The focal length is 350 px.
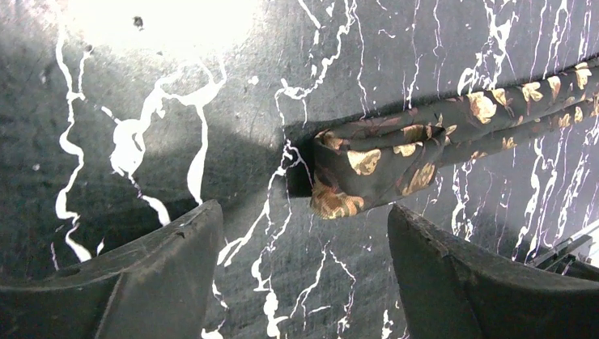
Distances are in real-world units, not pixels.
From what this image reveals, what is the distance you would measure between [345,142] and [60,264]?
122 mm

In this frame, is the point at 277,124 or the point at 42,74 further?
the point at 277,124

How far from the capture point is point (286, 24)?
155mm

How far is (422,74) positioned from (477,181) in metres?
0.120

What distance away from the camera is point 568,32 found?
31.1cm

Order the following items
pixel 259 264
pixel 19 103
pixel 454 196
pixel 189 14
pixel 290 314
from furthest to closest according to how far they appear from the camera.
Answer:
pixel 454 196 → pixel 290 314 → pixel 259 264 → pixel 189 14 → pixel 19 103

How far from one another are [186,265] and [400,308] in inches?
8.13

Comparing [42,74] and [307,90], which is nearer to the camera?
[42,74]

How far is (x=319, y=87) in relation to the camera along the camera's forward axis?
0.172 m

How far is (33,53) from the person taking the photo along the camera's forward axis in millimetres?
110

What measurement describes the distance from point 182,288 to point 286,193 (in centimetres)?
8.1

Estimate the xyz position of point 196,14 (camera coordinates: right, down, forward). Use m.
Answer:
(-0.039, -0.059, 0.133)

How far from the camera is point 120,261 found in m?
0.084

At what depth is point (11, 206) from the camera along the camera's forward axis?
0.382 feet

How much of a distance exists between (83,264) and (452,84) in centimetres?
22.8

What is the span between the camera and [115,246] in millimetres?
138

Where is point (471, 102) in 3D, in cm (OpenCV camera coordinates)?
(11.5, -4.5, 22.9)

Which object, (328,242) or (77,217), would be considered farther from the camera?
(328,242)

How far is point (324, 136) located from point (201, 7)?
7.6 centimetres

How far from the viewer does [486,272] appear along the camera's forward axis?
0.074 m

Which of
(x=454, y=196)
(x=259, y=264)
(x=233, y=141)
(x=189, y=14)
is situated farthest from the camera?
(x=454, y=196)

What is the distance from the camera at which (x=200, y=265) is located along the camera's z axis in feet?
0.397

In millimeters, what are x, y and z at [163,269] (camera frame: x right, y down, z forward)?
(-35, 26, 91)
